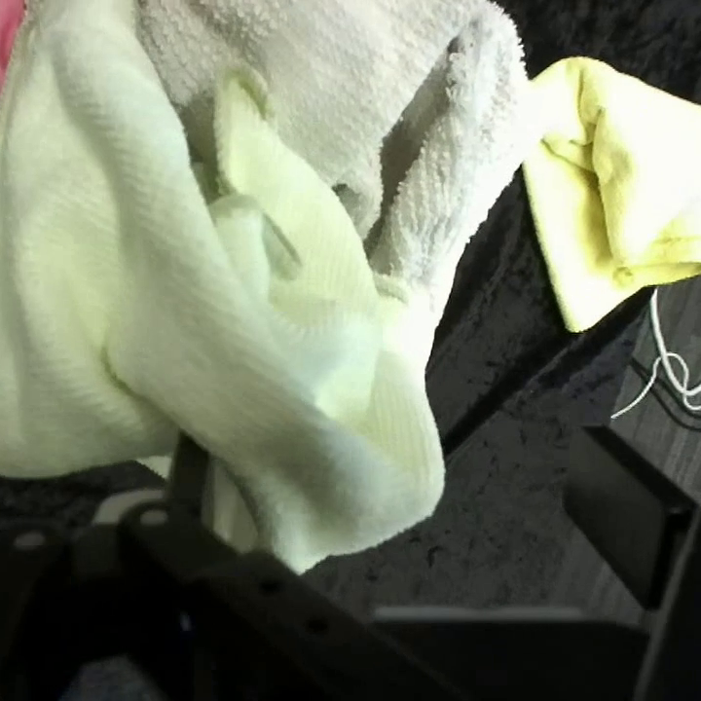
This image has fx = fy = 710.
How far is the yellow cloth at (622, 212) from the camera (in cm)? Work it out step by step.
Physical size ≈ 15.0 cm
Endpoints: (619, 303), (627, 75)
Size in pixels = √((627 - 619)² + (303 - 75)²) = 228 px
Distance = focal length · physical size / size in pixels = 710 · 15.0 / 228 = 46.7 cm
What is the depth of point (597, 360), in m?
0.507
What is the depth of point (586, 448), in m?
0.158
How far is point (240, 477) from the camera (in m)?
0.148
